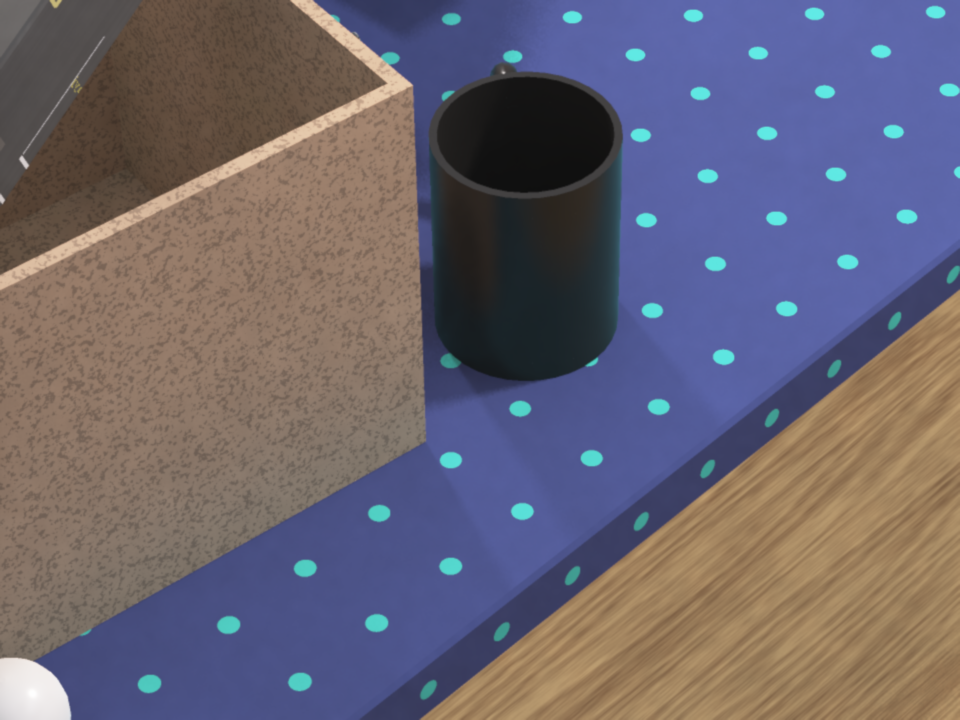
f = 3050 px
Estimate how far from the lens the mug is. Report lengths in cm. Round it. 110
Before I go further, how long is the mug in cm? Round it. 12
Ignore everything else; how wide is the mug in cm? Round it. 7
